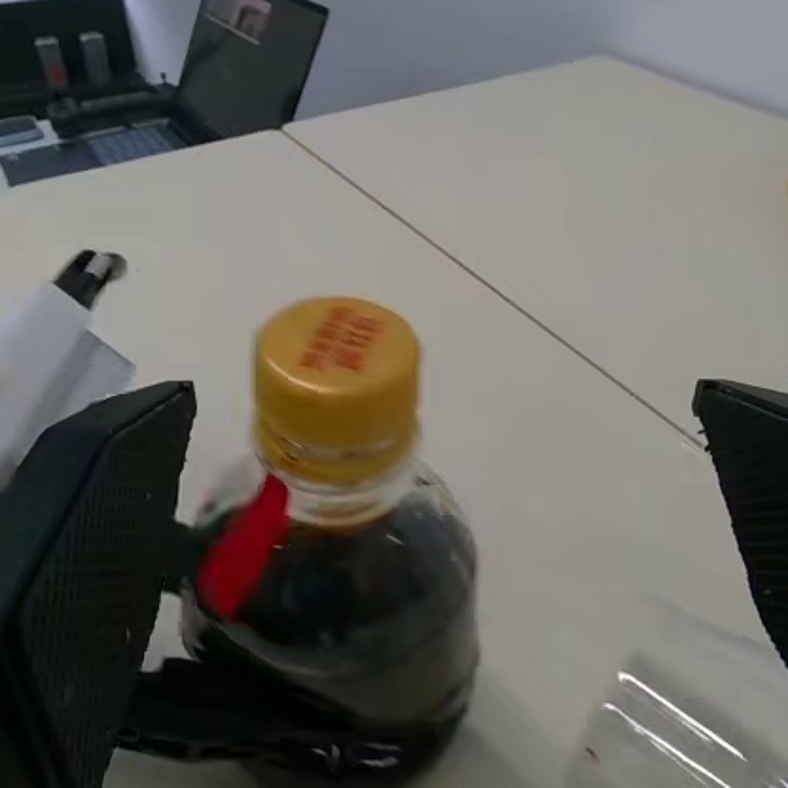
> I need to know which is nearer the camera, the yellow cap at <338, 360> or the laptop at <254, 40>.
the yellow cap
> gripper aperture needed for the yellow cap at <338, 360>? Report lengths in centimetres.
about 2.8 cm
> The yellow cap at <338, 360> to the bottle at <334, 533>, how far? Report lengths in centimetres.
about 3.8 cm
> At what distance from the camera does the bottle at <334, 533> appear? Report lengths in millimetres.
about 143 mm
